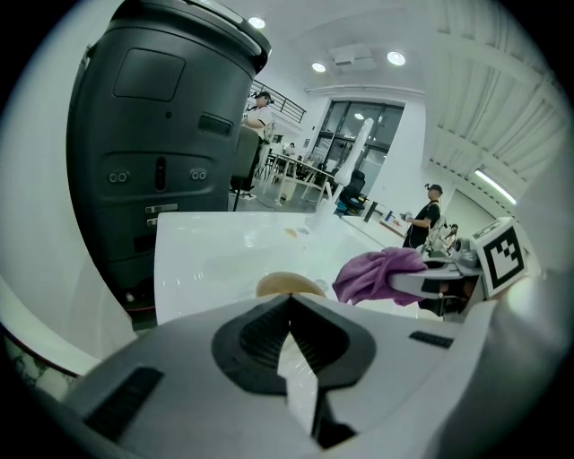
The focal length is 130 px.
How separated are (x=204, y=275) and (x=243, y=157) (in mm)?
1010

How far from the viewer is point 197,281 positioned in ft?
0.508

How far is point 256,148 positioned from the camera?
0.970 meters

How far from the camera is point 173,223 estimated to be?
204 mm

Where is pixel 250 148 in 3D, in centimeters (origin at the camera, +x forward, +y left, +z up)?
(92.6, 28.0, 60.8)

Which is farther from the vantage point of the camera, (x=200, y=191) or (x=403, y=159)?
(x=403, y=159)

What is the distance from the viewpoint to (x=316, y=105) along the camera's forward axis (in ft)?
13.654

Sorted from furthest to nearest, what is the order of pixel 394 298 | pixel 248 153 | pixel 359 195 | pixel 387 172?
pixel 387 172 > pixel 359 195 > pixel 248 153 > pixel 394 298

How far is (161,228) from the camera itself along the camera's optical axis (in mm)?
183

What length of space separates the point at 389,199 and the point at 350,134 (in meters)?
2.625

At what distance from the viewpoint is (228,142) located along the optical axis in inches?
14.87

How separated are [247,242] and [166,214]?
0.563 ft

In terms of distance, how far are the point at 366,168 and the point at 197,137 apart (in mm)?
4801

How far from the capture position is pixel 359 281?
164mm

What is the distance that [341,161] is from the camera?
433.0 centimetres

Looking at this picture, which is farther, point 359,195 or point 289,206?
point 359,195

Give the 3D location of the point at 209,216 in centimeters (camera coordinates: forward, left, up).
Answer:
(26.4, 16.6, 2.4)
